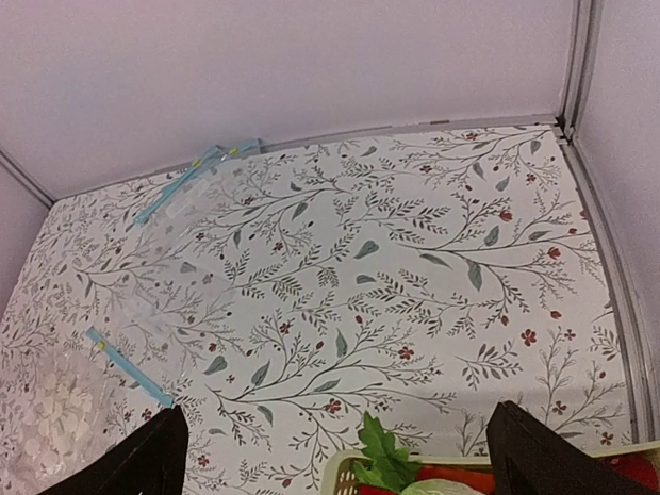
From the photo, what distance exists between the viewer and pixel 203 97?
53.3cm

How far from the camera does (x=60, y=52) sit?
17.38 inches

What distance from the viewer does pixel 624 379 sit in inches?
10.33

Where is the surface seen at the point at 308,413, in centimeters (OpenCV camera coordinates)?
(-2.2, 16.9, 34.4)

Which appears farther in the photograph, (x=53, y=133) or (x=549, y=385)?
(x=53, y=133)

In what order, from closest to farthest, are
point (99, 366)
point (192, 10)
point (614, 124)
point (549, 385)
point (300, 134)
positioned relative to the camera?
point (549, 385) < point (614, 124) < point (192, 10) < point (99, 366) < point (300, 134)

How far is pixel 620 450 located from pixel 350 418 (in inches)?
9.67

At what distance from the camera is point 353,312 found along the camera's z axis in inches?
15.41

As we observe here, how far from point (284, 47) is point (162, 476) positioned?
0.51 metres

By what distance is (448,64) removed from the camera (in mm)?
448

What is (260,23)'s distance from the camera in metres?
0.42

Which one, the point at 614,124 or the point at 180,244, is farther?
the point at 180,244

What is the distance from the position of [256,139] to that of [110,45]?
0.31 meters

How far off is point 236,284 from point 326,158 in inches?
9.00

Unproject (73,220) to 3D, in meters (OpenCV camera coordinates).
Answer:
(-0.577, -0.059, 0.678)

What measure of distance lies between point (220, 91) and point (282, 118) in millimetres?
111

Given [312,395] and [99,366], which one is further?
[99,366]

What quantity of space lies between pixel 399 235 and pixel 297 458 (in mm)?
274

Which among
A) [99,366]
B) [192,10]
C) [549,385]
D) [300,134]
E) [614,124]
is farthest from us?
[300,134]

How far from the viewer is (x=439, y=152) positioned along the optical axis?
481mm

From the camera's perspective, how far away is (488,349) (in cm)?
32.8

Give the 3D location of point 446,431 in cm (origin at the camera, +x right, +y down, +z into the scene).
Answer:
(10.8, 17.2, 29.7)

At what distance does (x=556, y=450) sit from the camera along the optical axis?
6.1 centimetres
